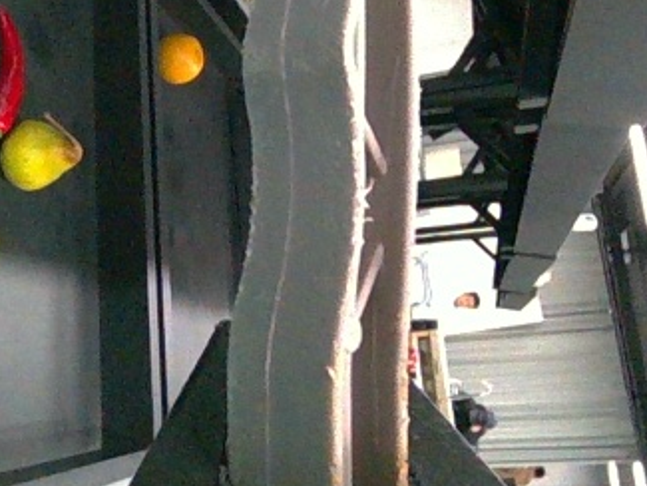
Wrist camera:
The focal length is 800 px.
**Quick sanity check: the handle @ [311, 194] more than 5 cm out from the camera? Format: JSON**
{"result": true}

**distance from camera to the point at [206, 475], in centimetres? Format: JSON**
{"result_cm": 7.1}

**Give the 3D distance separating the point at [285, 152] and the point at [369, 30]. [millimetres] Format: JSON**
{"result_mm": 16}

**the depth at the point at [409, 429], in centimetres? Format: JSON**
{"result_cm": 8.1}

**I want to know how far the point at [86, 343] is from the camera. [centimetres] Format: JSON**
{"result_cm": 89.0}

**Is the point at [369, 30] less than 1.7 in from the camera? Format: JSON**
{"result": false}

